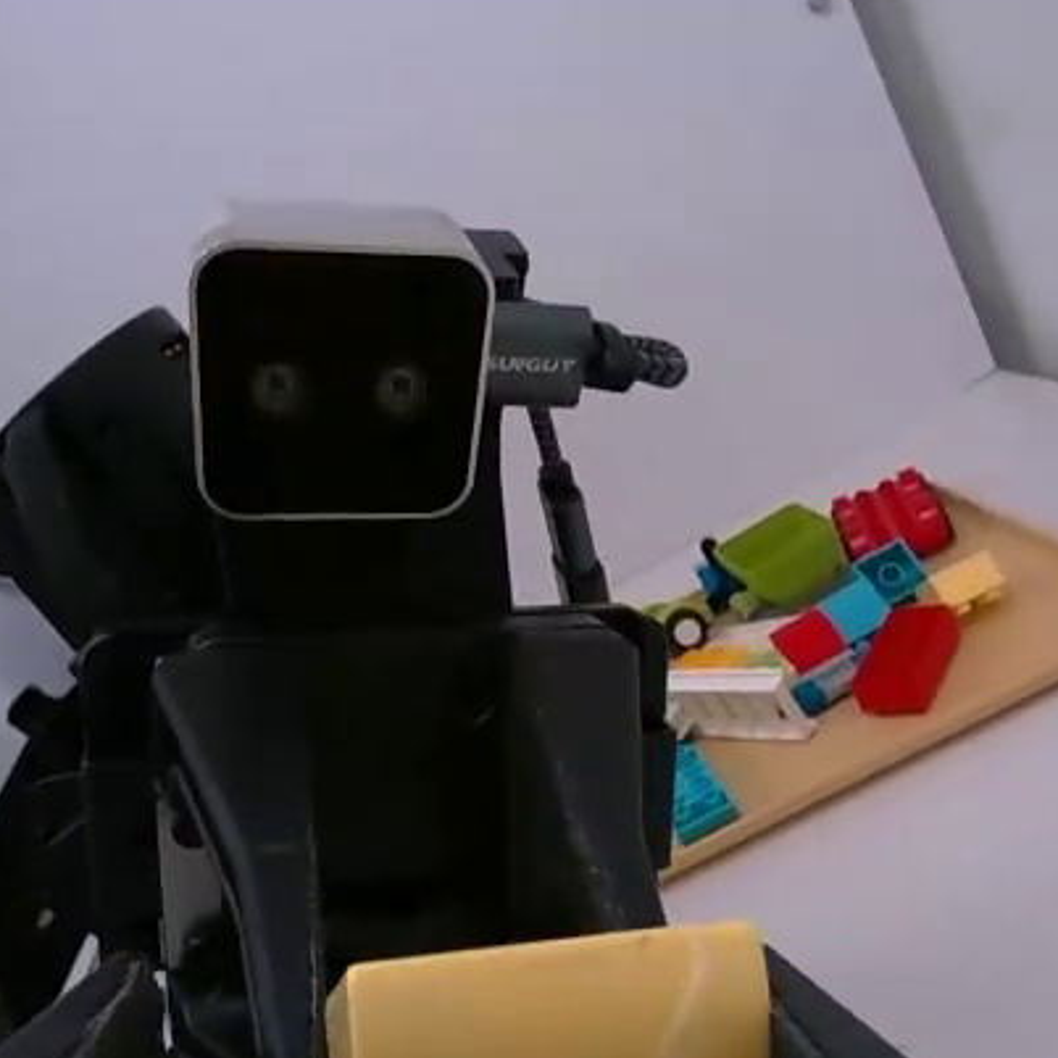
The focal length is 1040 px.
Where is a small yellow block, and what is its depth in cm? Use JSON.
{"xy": [972, 580], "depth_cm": 53.2}
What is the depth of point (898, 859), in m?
0.438
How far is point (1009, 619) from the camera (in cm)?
53.0
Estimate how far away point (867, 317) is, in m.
0.784
